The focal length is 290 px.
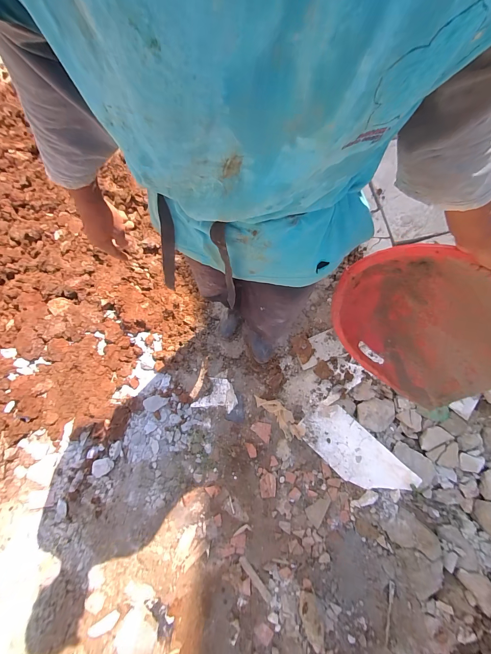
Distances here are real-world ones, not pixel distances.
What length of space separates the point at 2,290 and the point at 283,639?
166.7 cm

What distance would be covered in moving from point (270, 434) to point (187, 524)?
419 mm

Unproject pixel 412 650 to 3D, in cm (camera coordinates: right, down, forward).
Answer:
(48.0, 92.9, 84.0)

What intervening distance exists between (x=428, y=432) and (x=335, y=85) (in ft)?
3.903

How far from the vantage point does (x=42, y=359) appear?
3.941 feet

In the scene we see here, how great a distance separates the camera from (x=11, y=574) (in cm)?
94.8

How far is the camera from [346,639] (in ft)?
2.875

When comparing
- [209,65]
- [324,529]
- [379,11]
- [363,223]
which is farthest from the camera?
[324,529]

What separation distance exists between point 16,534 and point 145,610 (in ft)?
1.658

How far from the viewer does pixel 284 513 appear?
3.335 ft

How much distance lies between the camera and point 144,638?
896 millimetres

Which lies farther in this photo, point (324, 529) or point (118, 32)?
point (324, 529)

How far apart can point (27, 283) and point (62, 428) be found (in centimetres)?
65.7

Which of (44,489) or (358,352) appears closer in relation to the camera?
(358,352)

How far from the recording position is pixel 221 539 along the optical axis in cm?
100.5

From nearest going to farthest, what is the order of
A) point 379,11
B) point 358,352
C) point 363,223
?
point 379,11, point 363,223, point 358,352

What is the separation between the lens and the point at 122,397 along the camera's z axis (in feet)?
3.765

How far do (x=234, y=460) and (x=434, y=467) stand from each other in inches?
27.29

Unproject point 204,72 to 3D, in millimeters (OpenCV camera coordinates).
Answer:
(-23, -143, 164)

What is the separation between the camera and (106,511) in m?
1.023

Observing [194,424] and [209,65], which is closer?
[209,65]

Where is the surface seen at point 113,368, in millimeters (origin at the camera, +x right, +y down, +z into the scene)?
(-537, 167, 1190)

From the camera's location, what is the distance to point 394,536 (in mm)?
945
